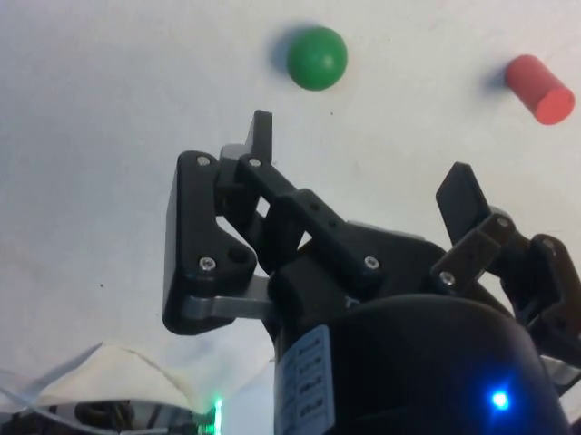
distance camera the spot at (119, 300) 0.569 metres
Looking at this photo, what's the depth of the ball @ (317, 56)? 0.377 metres
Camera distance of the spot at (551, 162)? 0.500 metres
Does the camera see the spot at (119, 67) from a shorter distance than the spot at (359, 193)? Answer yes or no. yes
